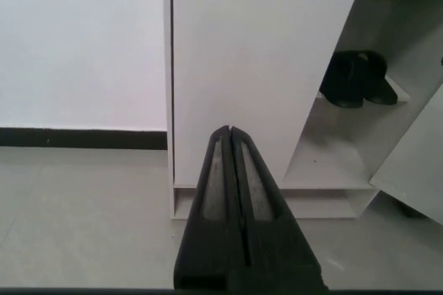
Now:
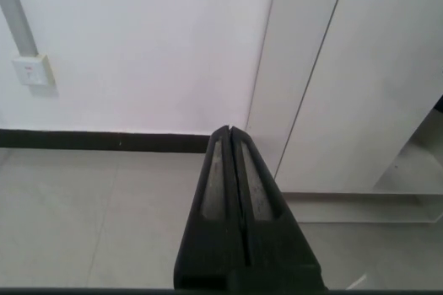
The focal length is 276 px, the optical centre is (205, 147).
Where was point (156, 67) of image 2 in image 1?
[64, 61]
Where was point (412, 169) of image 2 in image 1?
[331, 164]
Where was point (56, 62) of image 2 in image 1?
out of view
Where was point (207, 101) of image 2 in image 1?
[123, 95]
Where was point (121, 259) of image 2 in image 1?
[19, 253]
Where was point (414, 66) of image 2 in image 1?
[275, 52]
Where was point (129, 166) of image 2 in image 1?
[51, 161]
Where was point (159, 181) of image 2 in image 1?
[78, 176]
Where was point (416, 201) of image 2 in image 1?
[344, 196]
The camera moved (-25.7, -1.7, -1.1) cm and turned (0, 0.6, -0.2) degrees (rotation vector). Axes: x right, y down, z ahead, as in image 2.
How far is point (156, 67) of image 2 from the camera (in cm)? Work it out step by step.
Same point in image 1: (64, 61)
Lens distortion: small
Without the rotation = (64, 61) rotated by (0, -0.6, 0.2) degrees = (61, 60)
Shift in x = 61 - 156 = -95 px
Pixels from centre = 61 - 205 = -144 px
Depth = (focal length * move right - pixels from centre * move ahead) / shift = (276 * (-25.7) - (-144) * (-1.1)) / (-95) = (-7093.2 - 158.4) / (-95) = -7251.6 / (-95) = 76.3 cm
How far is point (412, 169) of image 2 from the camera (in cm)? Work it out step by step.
Same point in image 1: (331, 164)
Lens distortion: too large to triangulate
Estimated depth: about 79.6 cm
